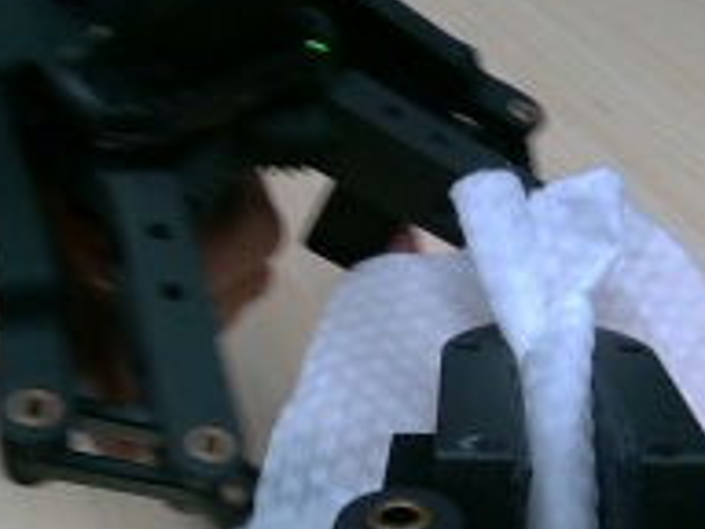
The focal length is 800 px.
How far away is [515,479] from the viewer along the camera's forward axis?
7.0 centimetres

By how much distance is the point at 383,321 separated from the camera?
0.410 feet

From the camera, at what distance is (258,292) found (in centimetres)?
20.6

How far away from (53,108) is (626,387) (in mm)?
101

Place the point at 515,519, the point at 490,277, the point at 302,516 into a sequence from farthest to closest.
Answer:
the point at 490,277, the point at 302,516, the point at 515,519

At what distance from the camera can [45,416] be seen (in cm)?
11.0

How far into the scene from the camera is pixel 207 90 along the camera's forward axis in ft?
0.46

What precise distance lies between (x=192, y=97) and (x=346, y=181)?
0.03 meters

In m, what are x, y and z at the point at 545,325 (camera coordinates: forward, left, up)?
(0.103, -0.026, -0.008)

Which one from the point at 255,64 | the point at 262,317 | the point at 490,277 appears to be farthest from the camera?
the point at 262,317

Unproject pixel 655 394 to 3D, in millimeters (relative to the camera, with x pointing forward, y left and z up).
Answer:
(80, -32, -14)

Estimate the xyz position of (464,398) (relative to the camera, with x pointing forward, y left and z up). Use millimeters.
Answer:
(83, -12, -14)

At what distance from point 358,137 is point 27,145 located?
0.178 feet

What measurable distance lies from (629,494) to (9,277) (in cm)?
8.8

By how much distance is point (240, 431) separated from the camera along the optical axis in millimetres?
114

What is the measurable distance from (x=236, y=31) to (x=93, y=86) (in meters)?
0.03

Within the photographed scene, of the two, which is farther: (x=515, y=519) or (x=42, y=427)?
(x=42, y=427)

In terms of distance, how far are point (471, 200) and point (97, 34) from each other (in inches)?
2.55

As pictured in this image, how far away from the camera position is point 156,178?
0.14 m

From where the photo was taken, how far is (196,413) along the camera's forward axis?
0.372 ft

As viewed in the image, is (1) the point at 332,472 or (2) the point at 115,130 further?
(2) the point at 115,130

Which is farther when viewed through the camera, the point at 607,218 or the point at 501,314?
the point at 607,218

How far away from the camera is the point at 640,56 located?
0.45 m
